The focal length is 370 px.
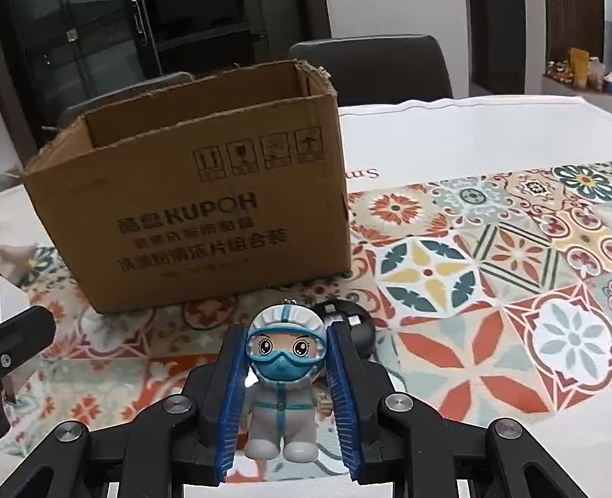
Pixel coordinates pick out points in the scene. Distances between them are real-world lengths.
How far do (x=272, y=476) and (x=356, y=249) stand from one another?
0.665 ft

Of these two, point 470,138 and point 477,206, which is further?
point 470,138

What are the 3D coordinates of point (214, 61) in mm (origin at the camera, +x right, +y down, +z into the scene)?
(-792, -1656, 2877)

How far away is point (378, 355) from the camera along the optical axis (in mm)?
235

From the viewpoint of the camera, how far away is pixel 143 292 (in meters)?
0.28

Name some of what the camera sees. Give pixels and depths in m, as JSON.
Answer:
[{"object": "patterned tablecloth", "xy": [546, 282], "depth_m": 0.257}, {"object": "figurine", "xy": [285, 395], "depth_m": 0.110}, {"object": "box", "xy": [196, 199], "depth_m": 0.232}]

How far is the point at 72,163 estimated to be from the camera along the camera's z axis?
0.20 m

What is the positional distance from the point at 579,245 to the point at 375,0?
4.180 feet

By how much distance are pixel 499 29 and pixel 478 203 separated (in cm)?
324.8

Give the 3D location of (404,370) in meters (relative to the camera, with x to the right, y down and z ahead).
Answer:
(0.064, 0.078, 0.224)

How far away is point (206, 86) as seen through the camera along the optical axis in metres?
0.32

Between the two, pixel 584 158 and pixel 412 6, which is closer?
pixel 584 158

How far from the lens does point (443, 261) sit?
29.6cm

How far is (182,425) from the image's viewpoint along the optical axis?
6.8 centimetres

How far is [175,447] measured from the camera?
64 millimetres

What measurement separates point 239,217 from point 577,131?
0.58 meters

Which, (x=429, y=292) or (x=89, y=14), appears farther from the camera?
(x=89, y=14)

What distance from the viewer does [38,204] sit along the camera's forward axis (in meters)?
0.21
